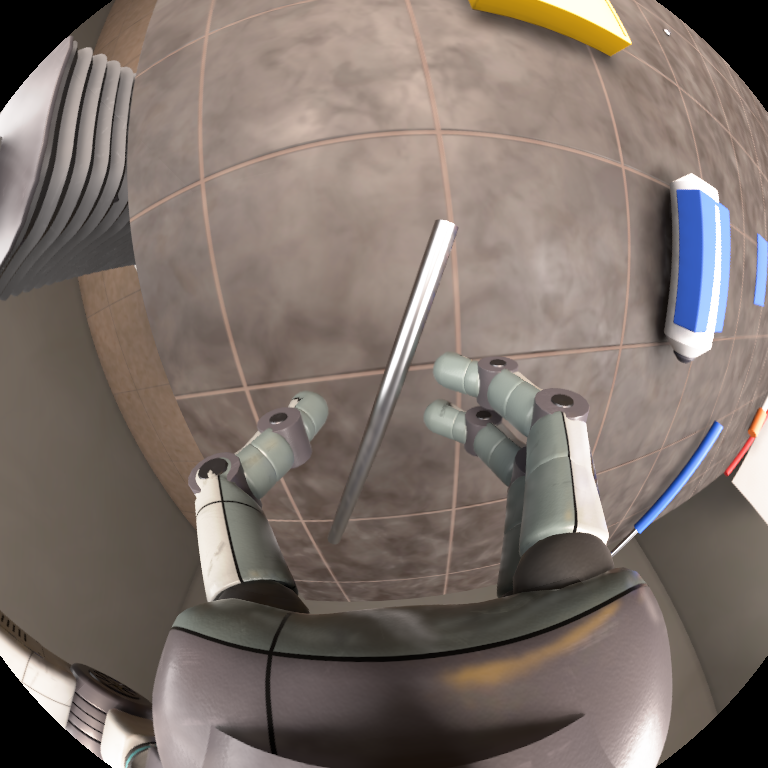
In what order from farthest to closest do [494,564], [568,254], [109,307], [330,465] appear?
[109,307]
[494,564]
[330,465]
[568,254]

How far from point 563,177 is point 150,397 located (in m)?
1.595

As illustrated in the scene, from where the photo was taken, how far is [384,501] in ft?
0.840

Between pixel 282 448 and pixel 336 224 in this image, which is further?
pixel 336 224

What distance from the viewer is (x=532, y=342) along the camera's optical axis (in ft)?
0.619

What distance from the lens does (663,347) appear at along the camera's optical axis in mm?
189

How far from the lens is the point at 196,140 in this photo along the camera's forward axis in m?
0.115

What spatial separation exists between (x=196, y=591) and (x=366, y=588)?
6.130 ft

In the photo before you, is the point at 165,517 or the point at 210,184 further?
the point at 165,517

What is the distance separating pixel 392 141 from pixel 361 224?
0.060 metres

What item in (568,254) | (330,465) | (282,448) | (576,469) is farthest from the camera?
(330,465)

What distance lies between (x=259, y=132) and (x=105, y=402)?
1.676 m

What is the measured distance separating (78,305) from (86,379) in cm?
38.6

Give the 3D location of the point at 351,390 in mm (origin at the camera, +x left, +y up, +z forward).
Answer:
(23, -5, 203)

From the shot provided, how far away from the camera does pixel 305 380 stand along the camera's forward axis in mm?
199

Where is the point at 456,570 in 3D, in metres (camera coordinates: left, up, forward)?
(-0.102, -0.263, 0.331)

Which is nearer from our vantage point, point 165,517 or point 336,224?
point 336,224

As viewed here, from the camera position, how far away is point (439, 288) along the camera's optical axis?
0.172m

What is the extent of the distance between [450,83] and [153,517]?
2.064m

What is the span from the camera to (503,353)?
0.631ft

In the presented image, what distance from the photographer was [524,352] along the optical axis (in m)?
0.192

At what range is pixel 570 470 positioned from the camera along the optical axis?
1.86 inches

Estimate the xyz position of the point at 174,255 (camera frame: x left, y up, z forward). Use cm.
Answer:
(15.3, 9.4, 15.2)
